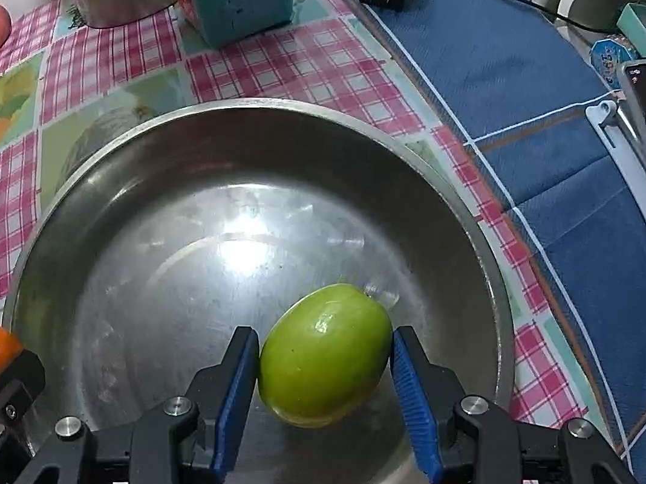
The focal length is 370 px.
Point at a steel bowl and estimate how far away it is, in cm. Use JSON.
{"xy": [213, 214], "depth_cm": 18.7}
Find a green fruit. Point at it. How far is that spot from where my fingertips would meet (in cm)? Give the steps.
Where the fingertips would meet: at (323, 343), depth ~ 12.9 cm
Green fruit: at (323, 356), depth ~ 10.1 cm
Ahead = object depth - fingertip depth = 10.1 - 12.9 = -2.8 cm
Right of the fingertips ~ 0.0 cm
Down from the fingertips ~ -0.4 cm
Distance = sqrt(ahead**2 + right**2 + down**2) = sqrt((-2.8)**2 + 0.0**2 + (-0.4)**2) = 2.8 cm
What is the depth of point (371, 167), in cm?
17.4
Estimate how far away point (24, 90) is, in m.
0.23
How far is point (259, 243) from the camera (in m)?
0.18
